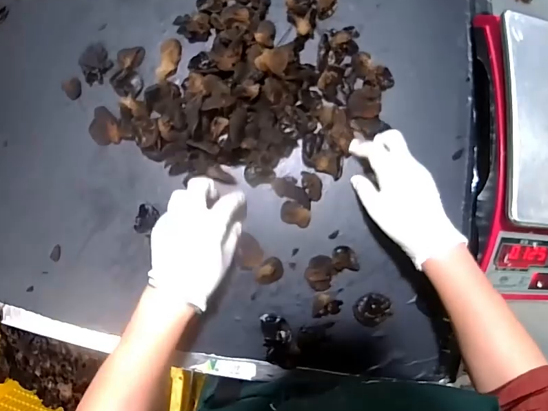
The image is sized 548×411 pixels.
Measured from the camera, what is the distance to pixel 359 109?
17.90 inches

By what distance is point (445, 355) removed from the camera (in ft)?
1.48

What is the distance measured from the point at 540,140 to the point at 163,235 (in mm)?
380

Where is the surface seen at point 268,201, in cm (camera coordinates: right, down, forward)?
(-0.6, -0.4, 45.3)

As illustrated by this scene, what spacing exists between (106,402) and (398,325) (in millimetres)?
317

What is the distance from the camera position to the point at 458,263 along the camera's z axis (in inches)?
14.31

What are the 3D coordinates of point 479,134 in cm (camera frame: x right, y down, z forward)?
(24.1, -8.3, 45.1)

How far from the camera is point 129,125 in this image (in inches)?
17.19

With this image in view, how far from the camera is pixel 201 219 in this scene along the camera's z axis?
1.313 ft

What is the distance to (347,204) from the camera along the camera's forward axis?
45.9cm

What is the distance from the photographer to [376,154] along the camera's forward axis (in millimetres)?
413

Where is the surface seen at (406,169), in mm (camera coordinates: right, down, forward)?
(129, -35, 400)

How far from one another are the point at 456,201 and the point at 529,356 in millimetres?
198

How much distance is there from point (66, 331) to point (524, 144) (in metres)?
0.55

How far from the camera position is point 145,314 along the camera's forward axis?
1.171ft

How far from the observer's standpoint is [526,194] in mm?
348
